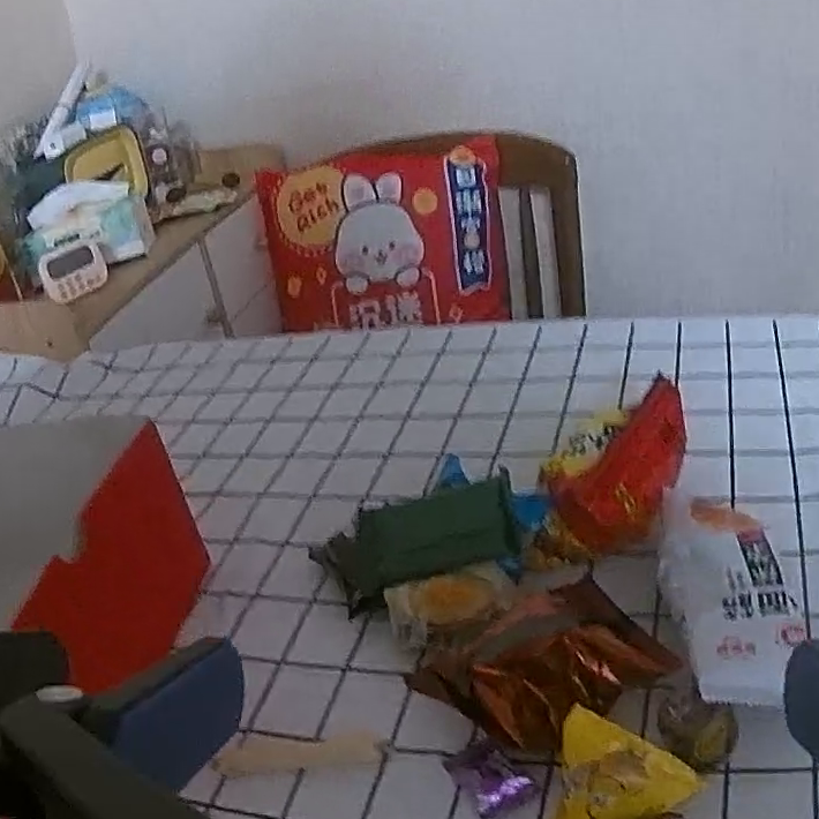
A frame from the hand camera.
Question: Where in the image can you see the purple candy?
Answer: (495, 776)

Question: Point to a beige stick, then give the depth in centimeters.
Answer: (302, 753), 37.8 cm

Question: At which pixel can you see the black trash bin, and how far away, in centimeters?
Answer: not in view

Question: Point to the empty red cardboard box, then give the depth in centimeters.
Answer: (124, 561), 41.0 cm

